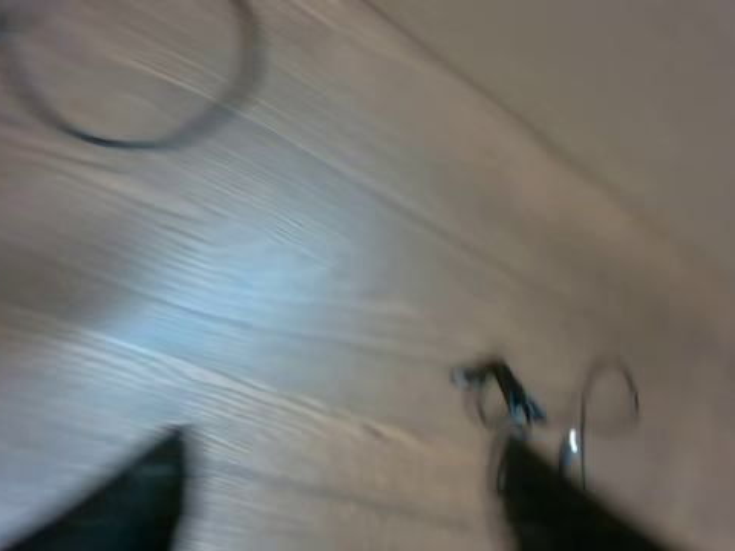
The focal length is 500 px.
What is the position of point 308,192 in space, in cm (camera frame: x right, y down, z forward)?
(-5.5, -7.7, 45.8)

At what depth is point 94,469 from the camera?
1.217 feet

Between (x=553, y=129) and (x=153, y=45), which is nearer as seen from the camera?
(x=153, y=45)

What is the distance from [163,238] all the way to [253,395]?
0.15 m

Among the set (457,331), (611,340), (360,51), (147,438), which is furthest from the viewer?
(611,340)

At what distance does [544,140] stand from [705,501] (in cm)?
63.1

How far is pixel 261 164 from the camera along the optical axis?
43.6cm

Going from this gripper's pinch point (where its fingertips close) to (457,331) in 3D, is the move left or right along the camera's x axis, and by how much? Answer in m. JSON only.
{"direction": "right", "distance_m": 0.101}

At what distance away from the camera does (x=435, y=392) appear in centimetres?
53.0

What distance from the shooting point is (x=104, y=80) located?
1.231 feet

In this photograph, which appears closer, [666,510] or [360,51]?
[360,51]

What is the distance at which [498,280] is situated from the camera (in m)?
0.57

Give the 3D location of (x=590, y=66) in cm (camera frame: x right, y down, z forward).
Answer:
(22.1, -20.8, 49.8)

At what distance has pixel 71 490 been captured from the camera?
0.36 metres

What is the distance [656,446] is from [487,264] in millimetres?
410

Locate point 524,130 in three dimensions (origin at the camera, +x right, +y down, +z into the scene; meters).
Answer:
(0.184, -0.170, 0.590)

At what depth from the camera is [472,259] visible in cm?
55.3

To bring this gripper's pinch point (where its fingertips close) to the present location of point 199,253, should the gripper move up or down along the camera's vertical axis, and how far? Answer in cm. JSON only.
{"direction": "up", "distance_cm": 5.2}

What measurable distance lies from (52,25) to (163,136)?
0.11m

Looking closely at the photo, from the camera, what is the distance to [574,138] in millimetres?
598

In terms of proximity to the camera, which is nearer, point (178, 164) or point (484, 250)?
point (178, 164)

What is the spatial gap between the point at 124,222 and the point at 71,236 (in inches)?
1.53

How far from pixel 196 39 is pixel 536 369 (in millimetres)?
503

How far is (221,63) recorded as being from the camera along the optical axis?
1.378 feet

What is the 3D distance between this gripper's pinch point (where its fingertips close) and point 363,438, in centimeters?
41.1

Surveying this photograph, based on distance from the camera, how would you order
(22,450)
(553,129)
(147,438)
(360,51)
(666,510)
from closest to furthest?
(22,450)
(147,438)
(360,51)
(553,129)
(666,510)

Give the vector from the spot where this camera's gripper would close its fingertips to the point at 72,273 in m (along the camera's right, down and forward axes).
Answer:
(-0.217, -0.036, 0.269)
